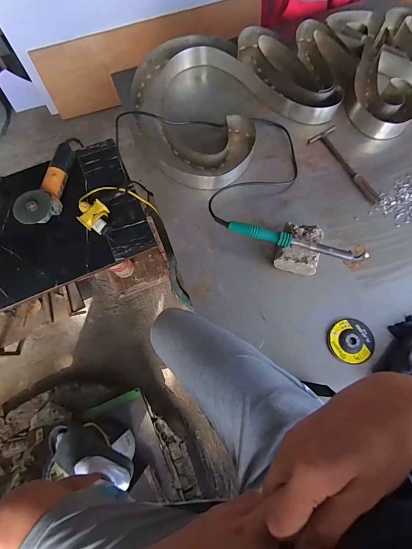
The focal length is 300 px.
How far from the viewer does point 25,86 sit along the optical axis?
1.672 metres

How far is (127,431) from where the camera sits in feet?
3.624

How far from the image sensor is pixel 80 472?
2.653 ft

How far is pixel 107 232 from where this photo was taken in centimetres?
85.7

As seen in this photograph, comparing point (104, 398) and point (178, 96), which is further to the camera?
point (104, 398)

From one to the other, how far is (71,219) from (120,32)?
4.174 ft

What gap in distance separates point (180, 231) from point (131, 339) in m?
0.886

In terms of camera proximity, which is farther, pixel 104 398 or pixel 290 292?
pixel 104 398

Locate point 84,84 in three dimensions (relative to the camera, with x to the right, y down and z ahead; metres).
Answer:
(-0.676, -1.058, 1.641)

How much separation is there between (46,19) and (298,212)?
63.44 inches

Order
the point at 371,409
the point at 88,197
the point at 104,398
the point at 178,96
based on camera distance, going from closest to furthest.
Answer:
the point at 371,409 < the point at 178,96 < the point at 88,197 < the point at 104,398

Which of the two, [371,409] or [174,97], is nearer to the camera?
[371,409]

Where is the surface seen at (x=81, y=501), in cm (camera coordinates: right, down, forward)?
(-19.0, 34.6, 45.1)

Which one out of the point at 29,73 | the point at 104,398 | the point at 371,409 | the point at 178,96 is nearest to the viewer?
the point at 371,409

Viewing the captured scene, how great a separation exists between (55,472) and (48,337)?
633 mm

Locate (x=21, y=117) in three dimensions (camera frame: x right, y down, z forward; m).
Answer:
(-1.047, -0.893, 1.677)

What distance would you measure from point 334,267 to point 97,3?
1.714 meters

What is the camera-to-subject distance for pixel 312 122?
776 millimetres

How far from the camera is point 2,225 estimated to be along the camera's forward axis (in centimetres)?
87.4

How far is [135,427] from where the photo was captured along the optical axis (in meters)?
1.151

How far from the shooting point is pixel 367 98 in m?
0.777

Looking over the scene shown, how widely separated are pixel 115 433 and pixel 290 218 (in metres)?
1.017

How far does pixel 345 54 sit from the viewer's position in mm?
774
